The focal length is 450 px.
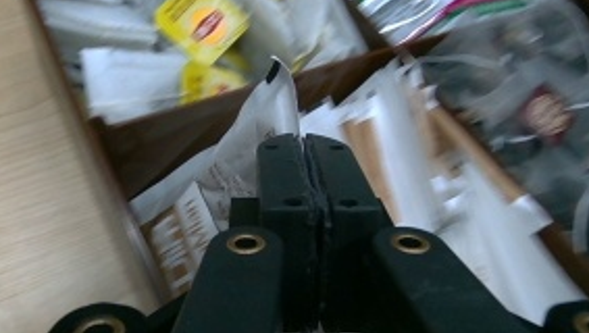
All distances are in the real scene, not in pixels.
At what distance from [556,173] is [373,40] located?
87 mm

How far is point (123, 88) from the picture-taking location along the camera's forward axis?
0.16m

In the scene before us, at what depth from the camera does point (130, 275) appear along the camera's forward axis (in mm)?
164

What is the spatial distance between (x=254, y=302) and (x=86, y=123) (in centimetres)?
8.9

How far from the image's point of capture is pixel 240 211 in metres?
0.10

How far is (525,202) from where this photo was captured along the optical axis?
15.7cm

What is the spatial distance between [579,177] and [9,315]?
20.7cm

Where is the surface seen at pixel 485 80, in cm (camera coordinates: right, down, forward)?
(7.6, -3.4, 18.5)

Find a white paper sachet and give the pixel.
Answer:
(269,113)

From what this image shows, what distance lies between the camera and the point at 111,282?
16.1 cm

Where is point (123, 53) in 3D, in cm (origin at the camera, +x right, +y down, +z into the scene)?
(-6.1, -4.0, 15.9)

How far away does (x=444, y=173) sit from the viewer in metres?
0.15

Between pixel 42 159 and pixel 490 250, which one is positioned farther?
pixel 42 159

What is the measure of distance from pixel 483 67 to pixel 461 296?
0.477 ft

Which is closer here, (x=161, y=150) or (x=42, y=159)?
(x=161, y=150)

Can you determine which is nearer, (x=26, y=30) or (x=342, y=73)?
(x=342, y=73)

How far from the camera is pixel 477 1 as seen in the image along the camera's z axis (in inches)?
9.25

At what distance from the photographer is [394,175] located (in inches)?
6.12
